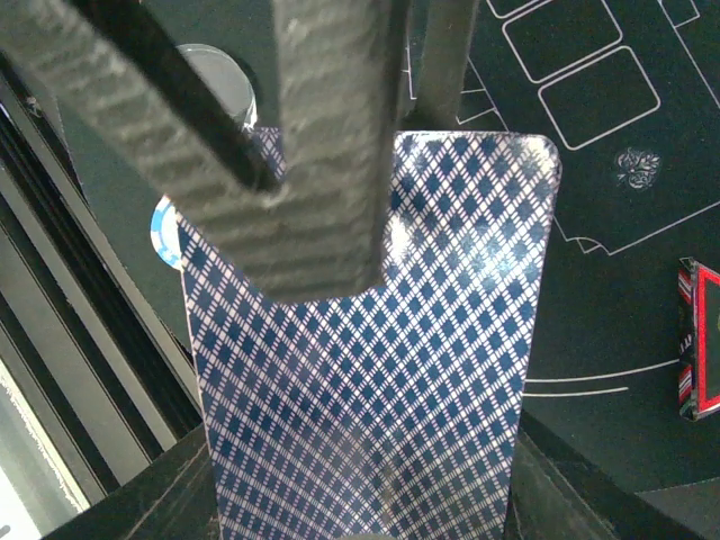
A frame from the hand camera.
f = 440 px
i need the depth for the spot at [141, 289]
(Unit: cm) 22.1 cm or so.
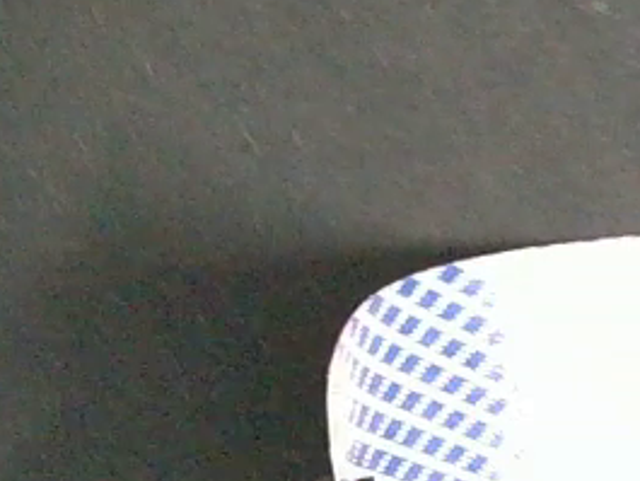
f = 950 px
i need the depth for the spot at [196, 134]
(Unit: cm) 9.9 cm or so.
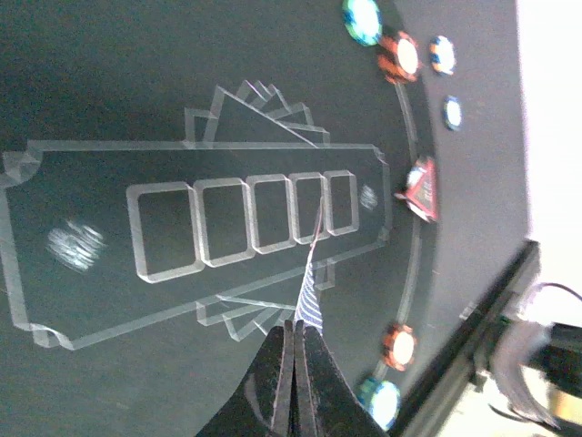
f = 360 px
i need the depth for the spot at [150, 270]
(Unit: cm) 17.7 cm or so.
